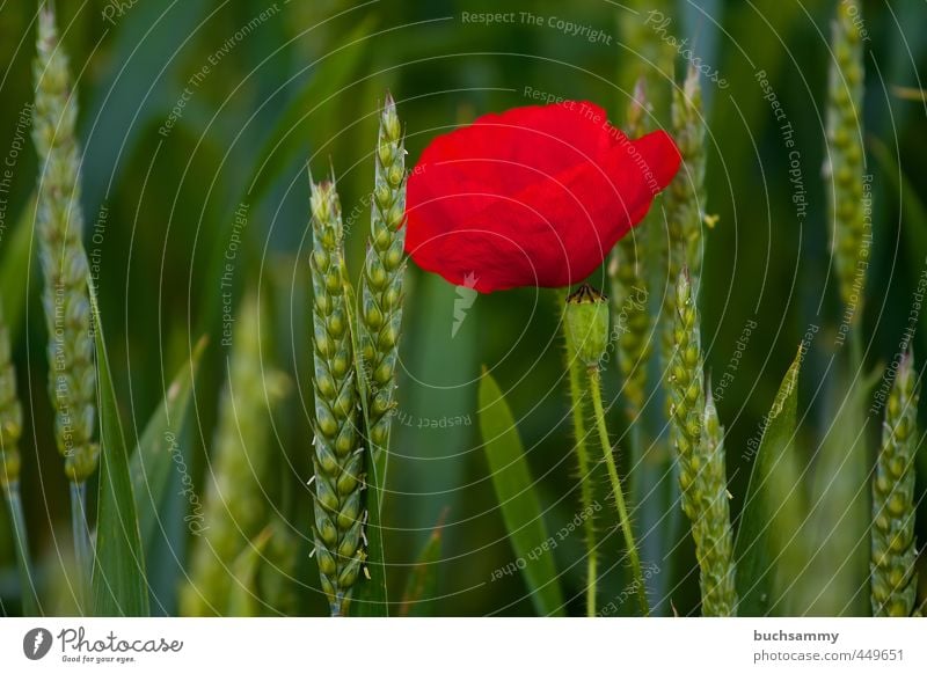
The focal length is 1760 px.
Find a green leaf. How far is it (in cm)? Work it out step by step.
Location: (115, 505)
Endpoints: (89, 280), (124, 614)
Span in pixels = √((124 - 89)² + (614 - 280)²) = 336 px
Actual span ≈ 6.8 cm
Depth = focal length · actual span / span in pixels = 1760 · 6.8 / 336 = 35.6 cm
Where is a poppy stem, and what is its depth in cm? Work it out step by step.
Location: (583, 474)
Endpoints: (567, 330), (595, 615)
Span in pixels = √((595 - 567)² + (615 - 330)²) = 286 px
Actual span ≈ 5.9 cm
Depth = focal length · actual span / span in pixels = 1760 · 5.9 / 286 = 36.3 cm
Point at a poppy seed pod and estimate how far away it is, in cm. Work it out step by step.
Location: (586, 324)
Endpoints: (585, 284), (589, 366)
Span in pixels = √((589 - 585)² + (366 - 284)²) = 82 px
Actual span ≈ 1.6 cm
Depth = focal length · actual span / span in pixels = 1760 · 1.6 / 82 = 34.3 cm
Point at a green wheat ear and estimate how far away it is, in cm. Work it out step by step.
Location: (335, 410)
Endpoints: (328, 181), (342, 612)
Span in pixels = √((342 - 328)² + (612 - 181)²) = 431 px
Actual span ≈ 7.9 cm
Depth = focal length · actual span / span in pixels = 1760 · 7.9 / 431 = 32.3 cm
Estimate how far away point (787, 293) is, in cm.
40.9
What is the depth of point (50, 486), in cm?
38.9
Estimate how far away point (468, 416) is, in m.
0.395
